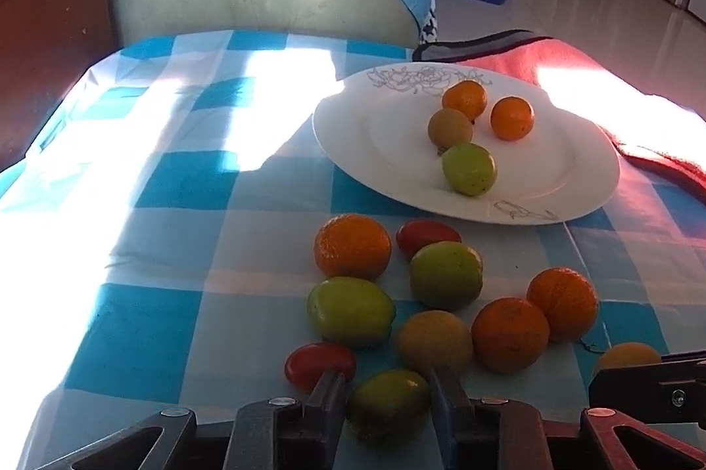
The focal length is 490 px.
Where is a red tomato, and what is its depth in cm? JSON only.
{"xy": [309, 361], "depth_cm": 17.9}
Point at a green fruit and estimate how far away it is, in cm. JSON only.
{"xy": [349, 311], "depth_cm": 19.0}
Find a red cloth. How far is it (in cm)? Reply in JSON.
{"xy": [659, 136], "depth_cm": 33.8}
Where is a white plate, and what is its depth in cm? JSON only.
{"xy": [557, 174], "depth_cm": 29.6}
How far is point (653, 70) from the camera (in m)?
1.450
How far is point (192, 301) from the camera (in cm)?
21.0
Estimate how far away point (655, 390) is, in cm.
13.1
